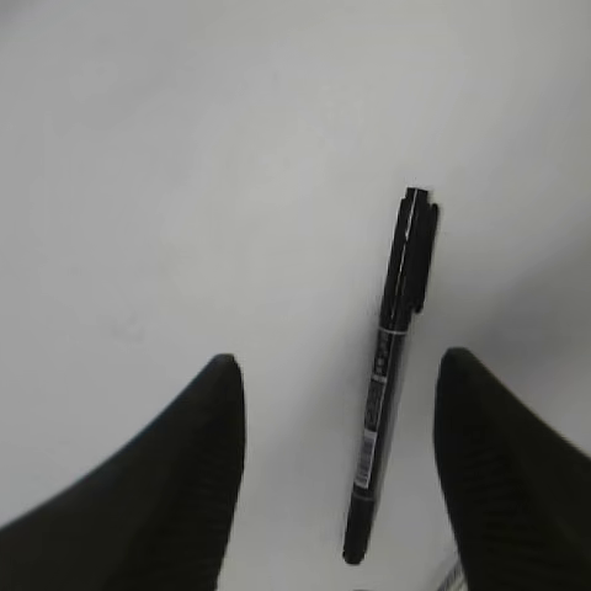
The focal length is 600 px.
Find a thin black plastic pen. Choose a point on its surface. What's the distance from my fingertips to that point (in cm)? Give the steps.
Where the fingertips would meet: at (341, 399), depth ≈ 12.1 cm
Thin black plastic pen: at (392, 369), depth ≈ 20.8 cm
Ahead = object depth - fingertip depth = 20.8 - 12.1 = 8.7 cm
Right of the fingertips ≈ 1.7 cm
Down from the fingertips ≈ 0.8 cm
Straight-line distance = sqrt(ahead^2 + right^2 + down^2) = sqrt(8.7^2 + 1.7^2 + 0.8^2) = 8.9 cm
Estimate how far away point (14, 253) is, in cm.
23.5
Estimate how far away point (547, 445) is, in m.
0.085
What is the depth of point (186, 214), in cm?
22.3
